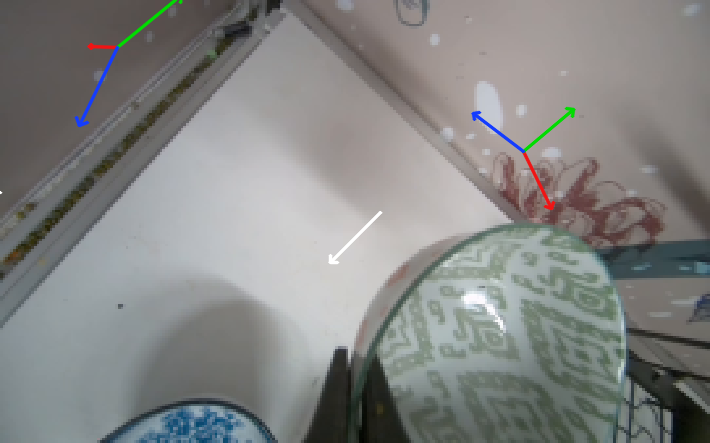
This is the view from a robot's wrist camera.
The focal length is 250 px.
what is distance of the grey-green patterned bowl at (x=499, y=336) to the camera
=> 12.5 cm
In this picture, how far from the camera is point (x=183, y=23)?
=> 23.4 cm
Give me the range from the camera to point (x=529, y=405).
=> 11.9 cm
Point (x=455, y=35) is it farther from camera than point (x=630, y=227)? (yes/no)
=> no
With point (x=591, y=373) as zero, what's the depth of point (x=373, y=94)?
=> 16.8 cm
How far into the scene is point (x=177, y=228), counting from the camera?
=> 19.4 cm
